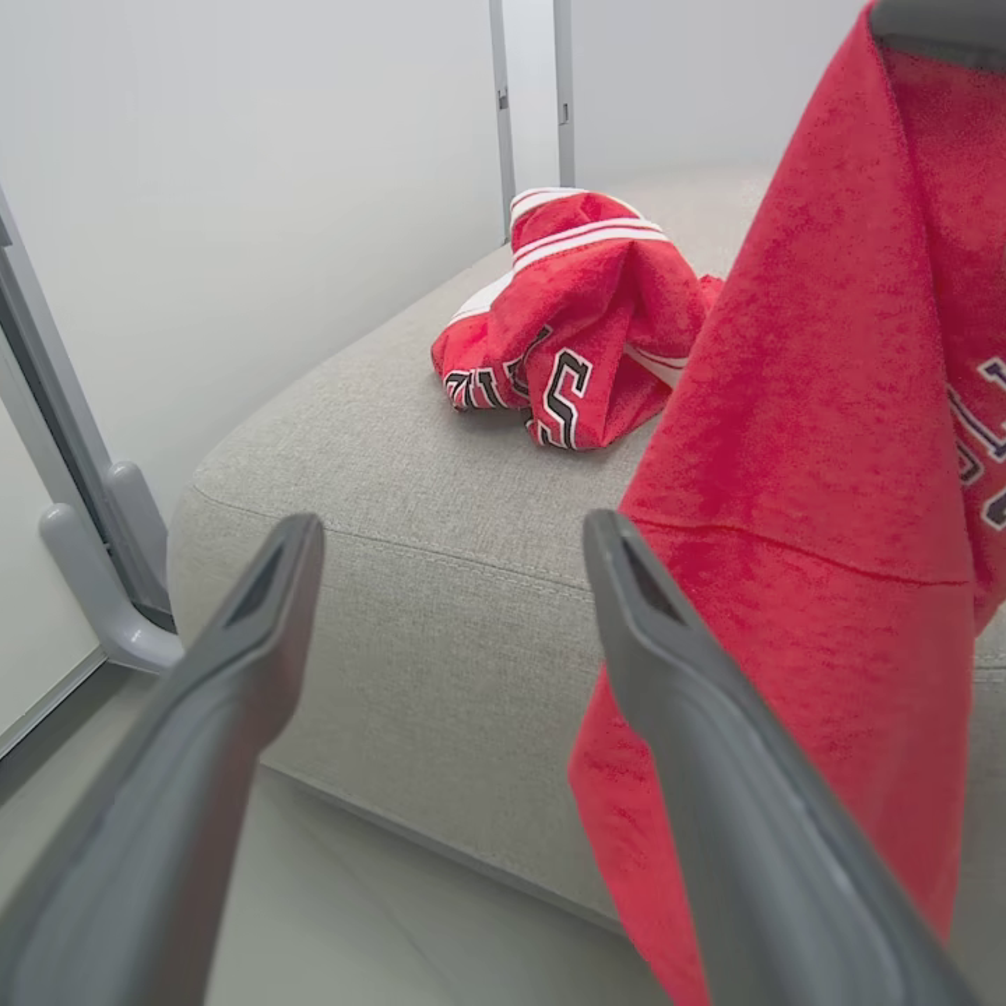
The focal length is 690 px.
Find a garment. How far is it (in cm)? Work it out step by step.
Location: (562, 347)
Edge pixels: (525, 415), (638, 214)
Size in pixels = √((638 − 525)² + (415 − 214)²) = 231 px
Physical size ≈ 11.7 cm
Depth = focal length × physical size ÷ size in pixels = 690 × 11.7 ÷ 231 = 34.9 cm
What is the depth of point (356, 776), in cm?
45.6
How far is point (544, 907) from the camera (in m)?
0.519
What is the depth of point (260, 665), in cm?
8.1
